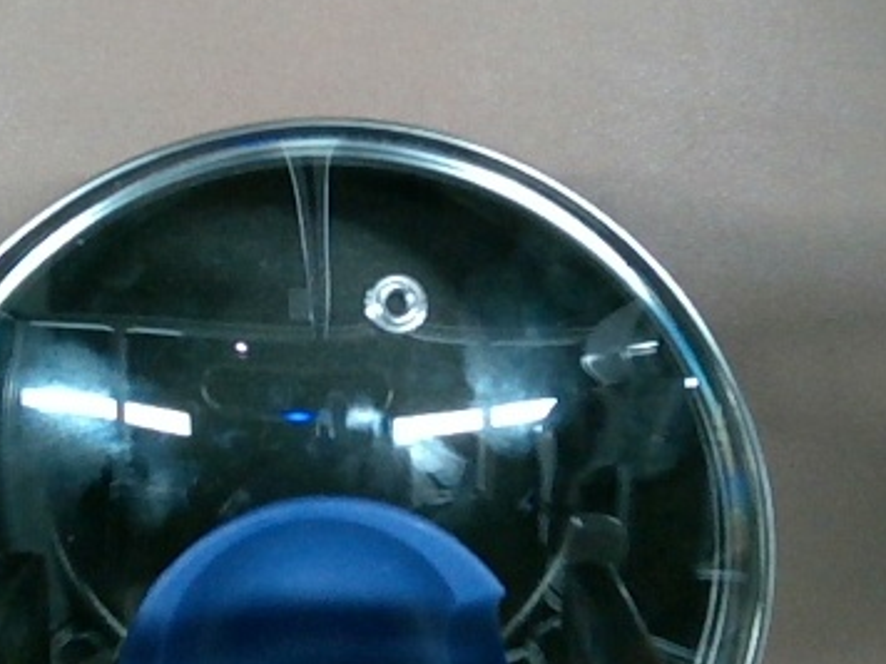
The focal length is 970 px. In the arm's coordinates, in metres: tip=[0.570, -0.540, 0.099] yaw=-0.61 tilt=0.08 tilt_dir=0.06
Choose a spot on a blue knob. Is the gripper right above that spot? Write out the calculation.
Blue knob: pixel (312, 660)
Spot straight below the gripper: (305, 623)
Gap right in the picture ~ 0.001 m
Gap up in the picture ~ 0.008 m, ignoring height (the point only appears below the landing spot because of the viewpoint)
Picture right, in the arm's axes = (cos(yaw), sin(yaw)) = (cos(-0.61), sin(-0.61)) = (0.820, -0.573)
Picture up, in the arm's axes = (-sin(yaw), cos(yaw)) = (0.573, 0.820)
Move = gap right * picture right + gap up * picture up = 0.001 * (0.820, -0.573) + 0.008 * (0.573, 0.820) = (0.005, 0.006) m
Goal = tip + move = (0.570, -0.540) + (0.005, 0.006) = (0.575, -0.534) m
Length of the move = sqrt(0.005**2 + 0.006**2) = 0.008 m
Lined up (within 0.02 m)? 0.008 < 0.02, so yes
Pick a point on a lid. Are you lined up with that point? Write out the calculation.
Lid: pixel (277, 312)
Spot straight below the gripper: (305, 623)
Gap right in the picture ~ -0.004 m
Gap up in the picture ~ 0.051 m
Picture right, in the arm's axes = (cos(yaw), sin(yaw)) = (cos(-0.61), sin(-0.61)) = (0.820, -0.573)
Picture up, in the arm's axes = (-sin(yaw), cos(yaw)) = (0.573, 0.820)
Move = gap right * picture right + gap up * picture up = -0.004 * (0.820, -0.573) + 0.051 * (0.573, 0.820) = (0.026, 0.044) m
Goal = tip + move = (0.570, -0.540) + (0.026, 0.044) = (0.596, -0.496) m
Length of the move = sqrt(0.026**2 + 0.044**2) = 0.051 m
Lined up (within 0.02 m)? 0.051 >= 0.02, so no
